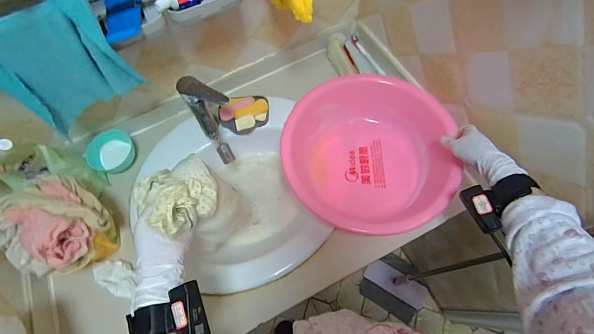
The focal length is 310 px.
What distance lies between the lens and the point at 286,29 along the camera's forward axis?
2.494 ft

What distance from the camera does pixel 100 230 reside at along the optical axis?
0.573 metres

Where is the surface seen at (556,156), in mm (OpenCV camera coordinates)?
(410, -16, 498)

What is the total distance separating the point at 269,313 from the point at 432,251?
2.499ft

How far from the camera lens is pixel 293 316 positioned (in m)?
1.265

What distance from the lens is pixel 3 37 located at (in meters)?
0.419

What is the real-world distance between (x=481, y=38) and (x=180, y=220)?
56.1 cm

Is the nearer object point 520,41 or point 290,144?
point 520,41

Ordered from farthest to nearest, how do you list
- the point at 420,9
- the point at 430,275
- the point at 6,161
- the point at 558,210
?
the point at 430,275, the point at 420,9, the point at 6,161, the point at 558,210

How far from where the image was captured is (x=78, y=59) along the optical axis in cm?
48.4

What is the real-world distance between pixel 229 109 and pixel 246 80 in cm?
10.8

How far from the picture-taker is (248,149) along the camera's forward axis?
2.712ft

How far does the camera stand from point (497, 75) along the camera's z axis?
0.529 meters

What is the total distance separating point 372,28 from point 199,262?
0.680 metres

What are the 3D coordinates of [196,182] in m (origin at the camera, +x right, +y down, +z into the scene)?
(-0.154, 0.024, 0.484)

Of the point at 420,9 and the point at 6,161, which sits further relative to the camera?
the point at 420,9

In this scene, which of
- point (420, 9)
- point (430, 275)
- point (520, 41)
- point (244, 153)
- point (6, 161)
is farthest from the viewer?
point (430, 275)

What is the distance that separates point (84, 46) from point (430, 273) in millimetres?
1301

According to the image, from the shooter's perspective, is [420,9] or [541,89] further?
[420,9]

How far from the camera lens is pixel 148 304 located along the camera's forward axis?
0.382m

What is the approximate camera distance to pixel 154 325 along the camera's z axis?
372 mm

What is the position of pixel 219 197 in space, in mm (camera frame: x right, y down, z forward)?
(-130, 51, 530)

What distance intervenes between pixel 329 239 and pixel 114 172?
1.699 feet
